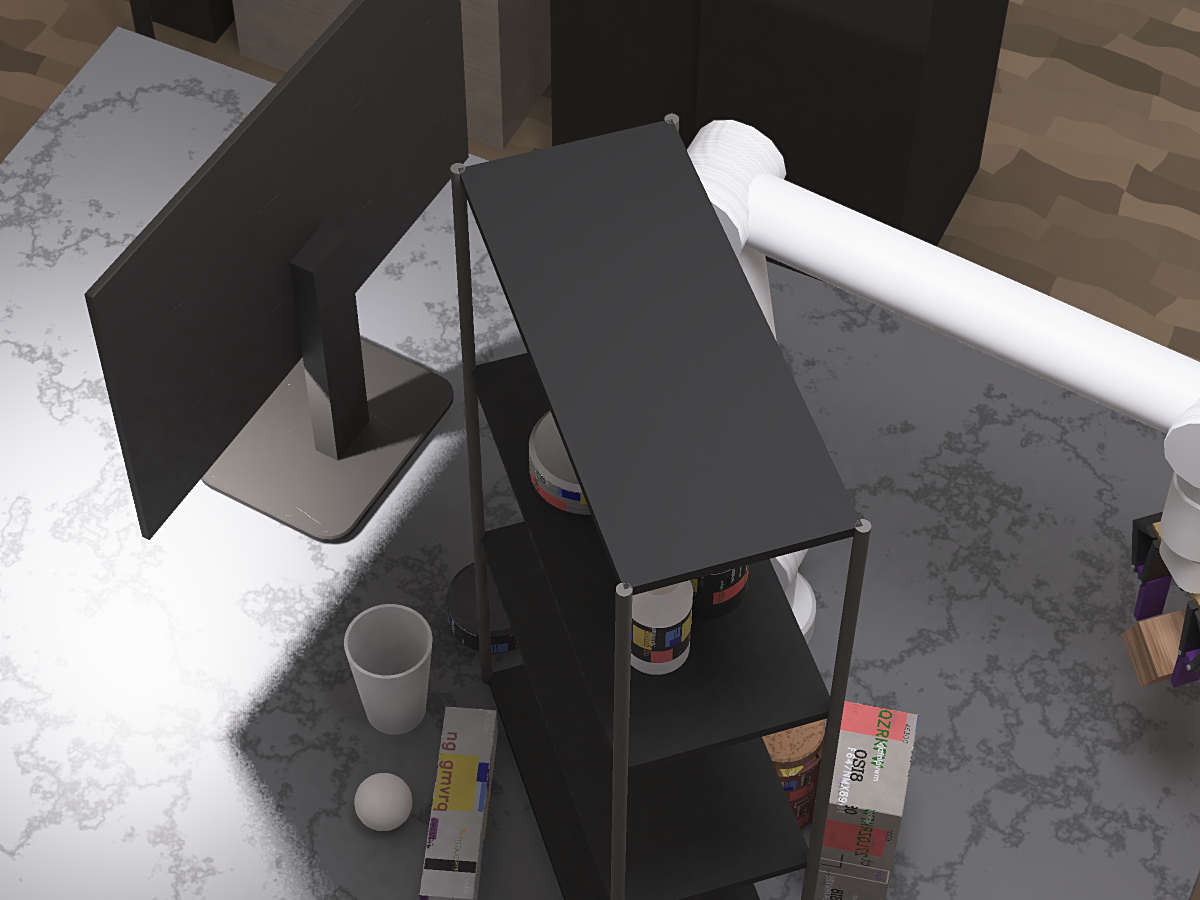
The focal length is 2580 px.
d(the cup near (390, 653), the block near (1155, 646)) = 0.7 metres
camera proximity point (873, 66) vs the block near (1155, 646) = The block near (1155, 646)
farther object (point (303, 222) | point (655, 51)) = Point (655, 51)
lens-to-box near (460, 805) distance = 2.2 metres
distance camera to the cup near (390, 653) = 2.3 metres
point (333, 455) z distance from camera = 2.4 metres
